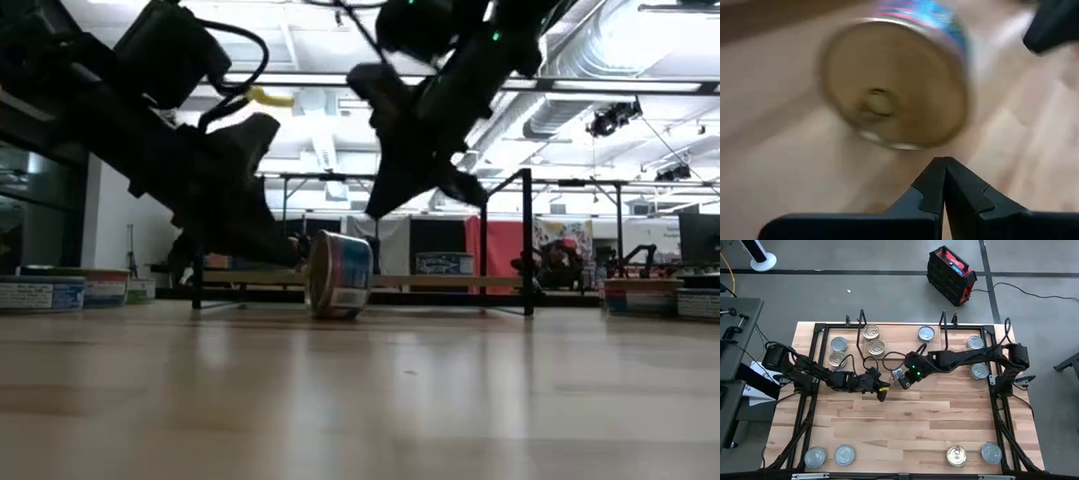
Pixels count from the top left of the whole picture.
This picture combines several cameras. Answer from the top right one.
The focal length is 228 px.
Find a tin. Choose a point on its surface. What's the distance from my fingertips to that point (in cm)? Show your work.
Where the fingertips would meet: pixel (945, 168), depth: about 11.0 cm
Tin: pixel (895, 84), depth: about 11.2 cm
Ahead = object depth - fingertip depth = 11.2 - 11.0 = 0.2 cm
Right of the fingertips: about -2.4 cm
Down from the fingertips: about -4.1 cm
Straight-line distance = sqrt(ahead^2 + right^2 + down^2) = sqrt(0.2^2 + (-2.4)^2 + (-4.1)^2) = 4.8 cm
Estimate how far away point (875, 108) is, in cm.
12.4
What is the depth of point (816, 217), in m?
0.035
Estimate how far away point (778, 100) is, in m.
0.141
